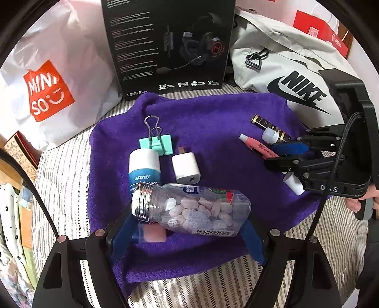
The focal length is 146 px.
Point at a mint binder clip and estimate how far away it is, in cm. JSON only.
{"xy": [156, 143], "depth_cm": 18.5}
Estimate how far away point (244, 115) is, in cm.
23.2
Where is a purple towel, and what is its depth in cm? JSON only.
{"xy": [213, 114], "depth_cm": 22.6}
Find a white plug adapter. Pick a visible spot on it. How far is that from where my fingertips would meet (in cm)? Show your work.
Where the fingertips would meet: at (187, 202), depth ≈ 13.1 cm
White plug adapter: at (186, 168), depth ≈ 15.6 cm
Ahead = object depth - fingertip depth = 15.6 - 13.1 = 2.5 cm
Right of the fingertips ≈ -0.1 cm
Down from the fingertips ≈ -3.0 cm
Distance = √(ahead² + right² + down²) = √(2.5² + (-0.1)² + (-3.0)²) = 3.9 cm
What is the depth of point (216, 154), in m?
0.20
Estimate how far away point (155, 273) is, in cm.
10.0
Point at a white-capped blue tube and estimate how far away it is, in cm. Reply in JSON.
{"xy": [144, 167], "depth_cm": 14.8}
